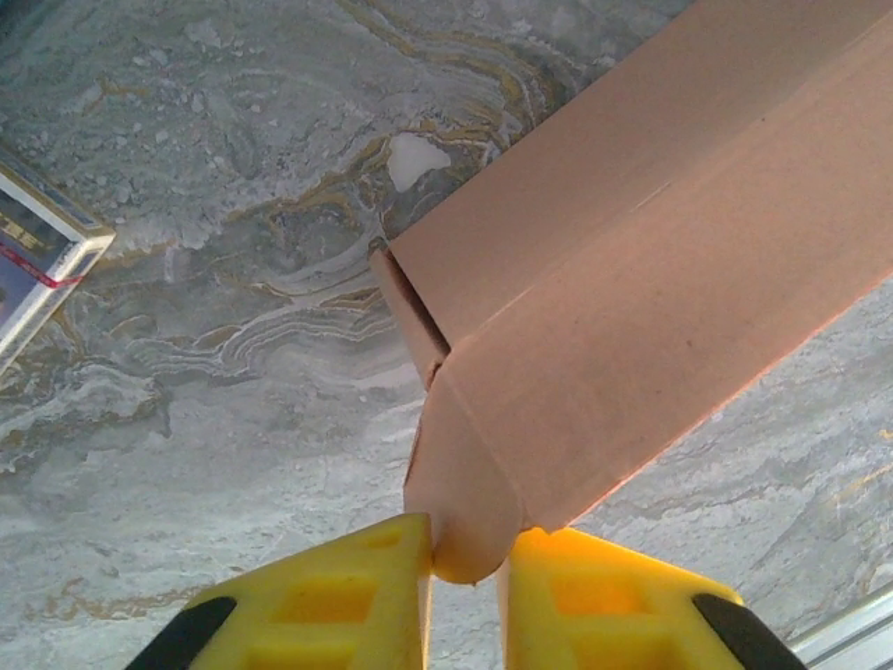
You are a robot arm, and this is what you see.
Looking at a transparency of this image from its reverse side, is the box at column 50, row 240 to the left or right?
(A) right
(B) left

(A)

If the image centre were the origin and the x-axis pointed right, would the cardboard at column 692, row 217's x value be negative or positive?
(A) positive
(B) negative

(A)

